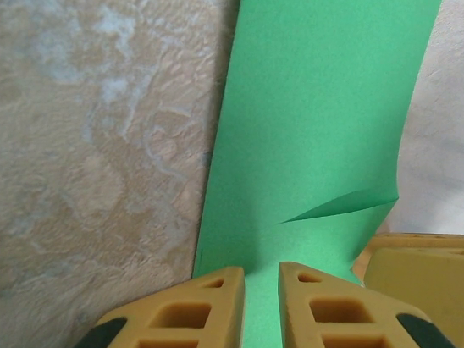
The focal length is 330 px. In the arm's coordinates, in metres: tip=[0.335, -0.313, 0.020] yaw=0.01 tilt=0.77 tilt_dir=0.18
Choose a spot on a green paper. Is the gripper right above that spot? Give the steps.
Green paper: at (334, 28)
Spot straight below the gripper: (249, 271)
Error right in the picture ≈ 0.029 m
Error up in the picture ≈ 0.068 m
Picture right, in the arm's axes = (cos(yaw), sin(yaw)) = (cos(0.01), sin(0.01)) = (1.000, 0.010)
Picture up, in the arm's axes = (-sin(yaw), cos(yaw)) = (-0.010, 1.000)
Move = error right × picture right + error up × picture up = 0.029 × (1.000, 0.010) + 0.068 × (-0.010, 1.000) = (0.028, 0.068) m
Target = tip + move = (0.335, -0.313) + (0.028, 0.068) = (0.363, -0.245) m
Length of the move = √(0.028² + 0.068²) = 0.074 m
Lined up (within 0.02 m)? 0.074 ≥ 0.02, so no
